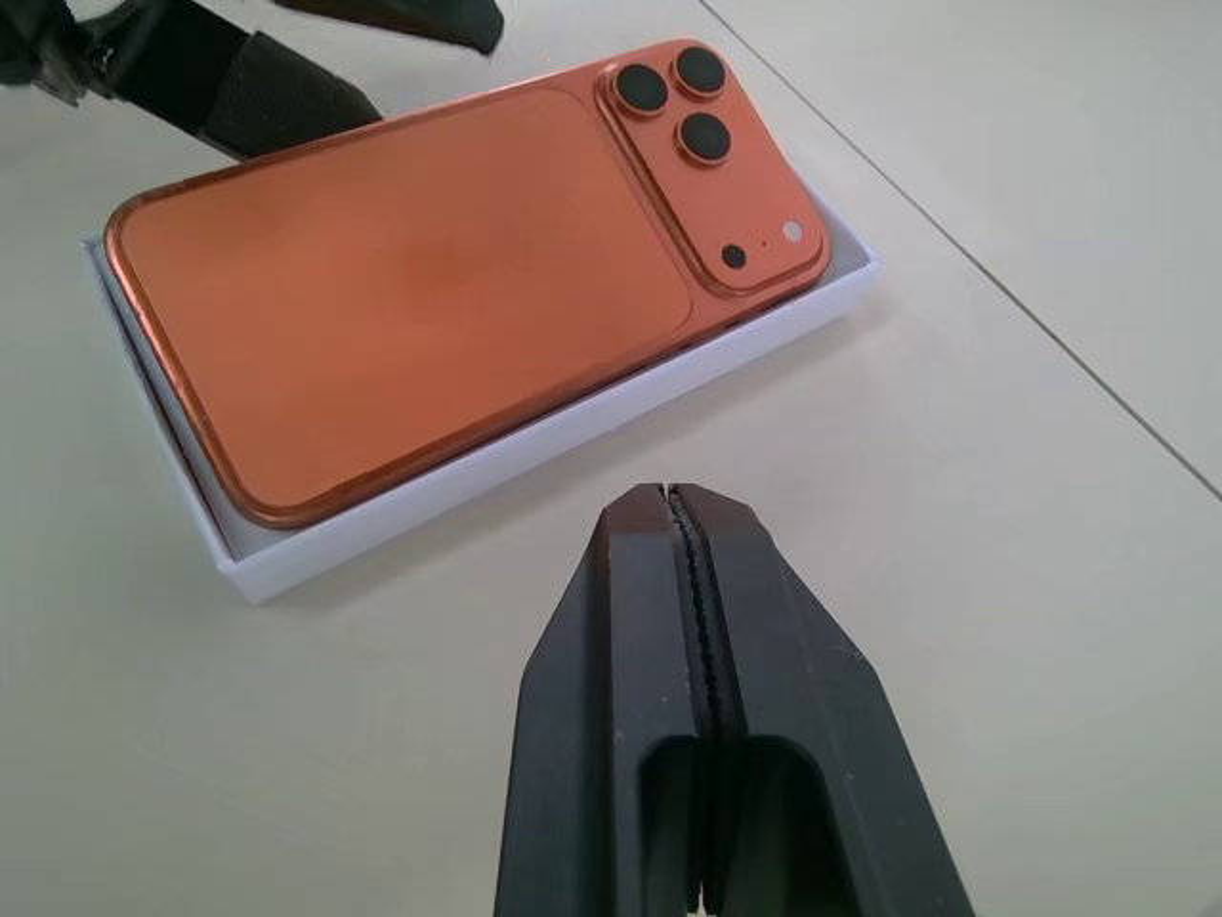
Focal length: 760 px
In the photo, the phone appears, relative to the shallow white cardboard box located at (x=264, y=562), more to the right.
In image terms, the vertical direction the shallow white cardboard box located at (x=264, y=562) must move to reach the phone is up.
